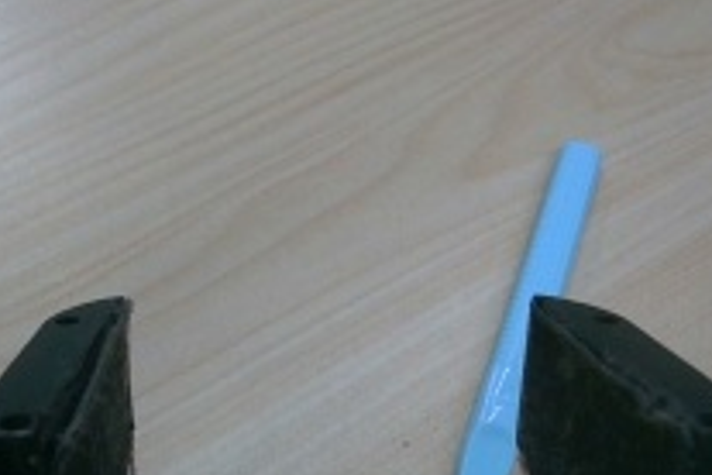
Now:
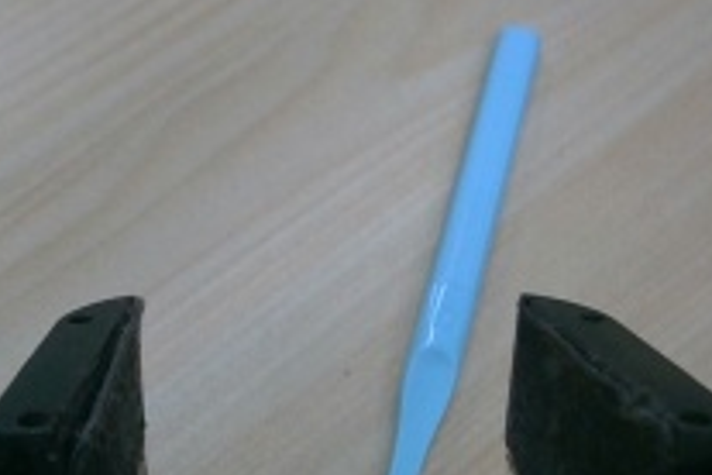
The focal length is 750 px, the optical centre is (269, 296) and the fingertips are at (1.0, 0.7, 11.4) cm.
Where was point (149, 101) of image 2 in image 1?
[233, 183]
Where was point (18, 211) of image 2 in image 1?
[103, 268]
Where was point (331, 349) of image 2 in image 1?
[391, 420]
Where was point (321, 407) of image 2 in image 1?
out of view
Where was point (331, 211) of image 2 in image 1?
[398, 292]
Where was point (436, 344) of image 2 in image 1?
[496, 421]
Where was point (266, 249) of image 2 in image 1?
[333, 321]
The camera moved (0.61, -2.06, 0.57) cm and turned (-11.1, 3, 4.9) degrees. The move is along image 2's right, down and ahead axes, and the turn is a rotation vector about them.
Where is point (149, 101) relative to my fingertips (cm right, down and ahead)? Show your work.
In image 1: (233, 183)
Lens distortion: small
With the camera's turn undone = (233, 183) rotated by (11.1, -3, -4.9) degrees = (174, 33)
Shift in y = 33 - 101 = -68 px
Pixels from centre = 33 - 296 = -263 px
Depth = (focal length * move down - pixels from centre * move ahead) / shift = (750 * (-2.06) - (-263) * 0.57) / (-68) = (-1545 - (-149.91)) / (-68) = -1395.09 / (-68) = 20.5 cm
Right of the camera = (x - centre x) * depth / focal length = (149 - 269) * 20.5 / 750 = -3.3 cm
Down from the camera = (y - centre y) * depth / focal length = (101 - 296) * 20.5 / 750 = -5.3 cm
Offset = (right, down, depth) - fingertips = (-3.3, -5.3, 20.5) - (1.0, 0.7, 11.4) = (-4.3, -6.0, 9.1) cm
Between the fingers? no
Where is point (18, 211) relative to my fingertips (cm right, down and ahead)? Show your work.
In image 1: (103, 268)
Lens distortion: small
With the camera's turn undone = (103, 268) rotated by (11.1, -3, -4.9) degrees = (48, 135)
Shift in y = 135 - 211 = -76 px
Pixels from centre = 135 - 296 = -161 px
Depth = (focal length * move down - pixels from centre * move ahead) / shift = (750 * (-2.06) - (-161) * 0.57) / (-76) = (-1545 - (-91.77)) / (-76) = -1453.23 / (-76) = 19.1 cm
Right of the camera = (x - centre x) * depth / focal length = (18 - 269) * 19.1 / 750 = -6.4 cm
Down from the camera = (y - centre y) * depth / focal length = (211 - 296) * 19.1 / 750 = -2.2 cm
Offset = (right, down, depth) - fingertips = (-6.4, -2.2, 19.1) - (1.0, 0.7, 11.4) = (-7.4, -2.9, 7.7) cm
Between the fingers? no
